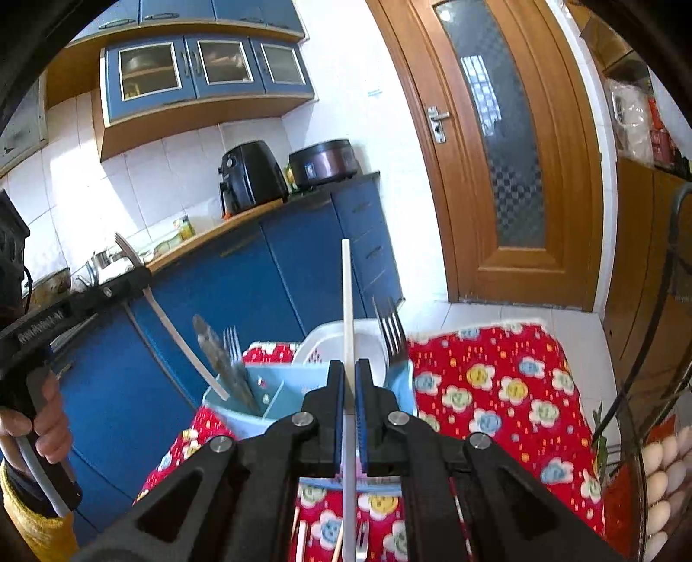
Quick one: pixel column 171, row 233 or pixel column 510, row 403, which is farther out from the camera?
Pixel column 171, row 233
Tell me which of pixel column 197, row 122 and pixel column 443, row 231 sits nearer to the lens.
Pixel column 197, row 122
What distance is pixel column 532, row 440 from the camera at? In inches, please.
~8.0 inches
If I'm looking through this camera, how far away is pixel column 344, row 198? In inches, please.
~43.2 inches
